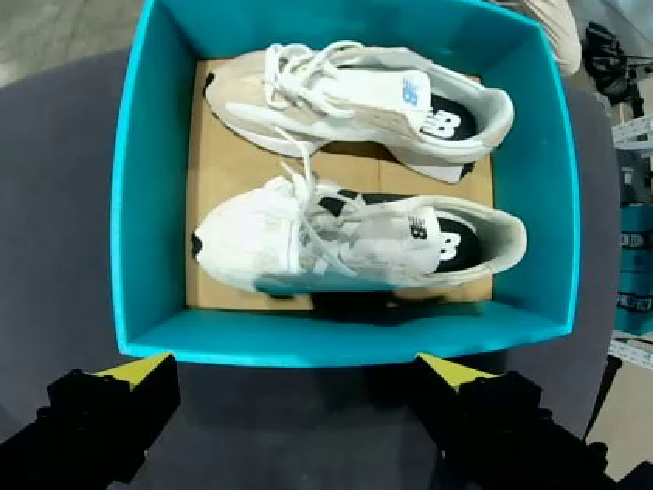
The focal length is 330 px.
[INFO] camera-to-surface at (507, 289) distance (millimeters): 328
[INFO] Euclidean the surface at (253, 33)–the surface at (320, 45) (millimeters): 73
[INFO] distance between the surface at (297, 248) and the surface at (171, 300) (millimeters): 137
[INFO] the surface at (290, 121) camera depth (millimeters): 267
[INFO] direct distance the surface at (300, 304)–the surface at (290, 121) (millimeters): 182
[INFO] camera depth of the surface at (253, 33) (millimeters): 274
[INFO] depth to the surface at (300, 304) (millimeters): 336
